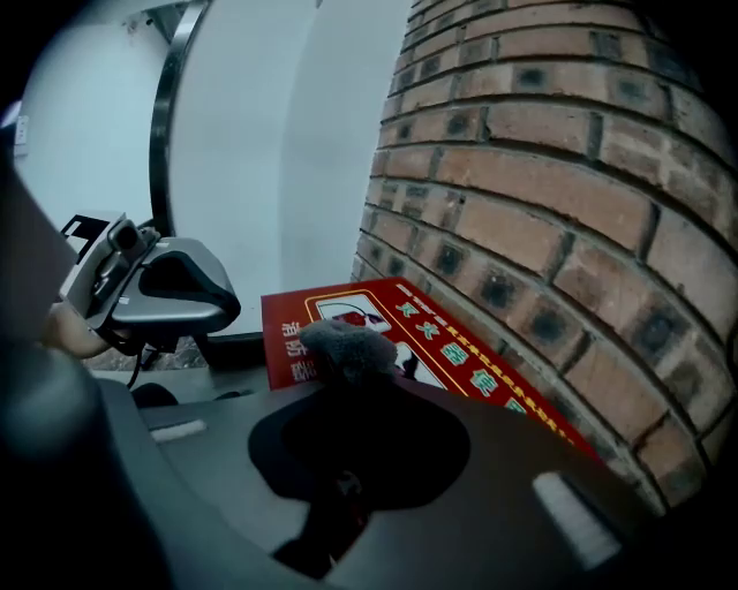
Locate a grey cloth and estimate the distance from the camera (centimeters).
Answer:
(344,343), 10.0 centimeters

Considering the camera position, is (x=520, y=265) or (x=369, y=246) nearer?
(x=520, y=265)

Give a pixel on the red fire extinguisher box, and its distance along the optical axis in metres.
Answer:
(461, 350), 0.150 metres

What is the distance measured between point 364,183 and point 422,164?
0.164 m

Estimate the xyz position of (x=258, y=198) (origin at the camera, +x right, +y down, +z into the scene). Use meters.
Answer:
(-0.288, -0.241, 0.390)

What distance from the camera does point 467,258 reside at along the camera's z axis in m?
0.190

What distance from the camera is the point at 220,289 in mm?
102

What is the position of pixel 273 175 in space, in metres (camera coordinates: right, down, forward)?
(-0.237, -0.289, 0.366)

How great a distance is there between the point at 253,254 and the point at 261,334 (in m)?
0.338

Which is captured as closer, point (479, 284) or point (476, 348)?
point (476, 348)

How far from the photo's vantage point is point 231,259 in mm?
455

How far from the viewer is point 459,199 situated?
18.6 centimetres

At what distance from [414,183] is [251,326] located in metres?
0.711

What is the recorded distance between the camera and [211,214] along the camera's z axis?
1.188ft

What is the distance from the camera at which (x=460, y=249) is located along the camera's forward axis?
0.197 metres

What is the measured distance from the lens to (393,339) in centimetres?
15.8

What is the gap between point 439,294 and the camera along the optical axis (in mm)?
232

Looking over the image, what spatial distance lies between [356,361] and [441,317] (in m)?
0.132
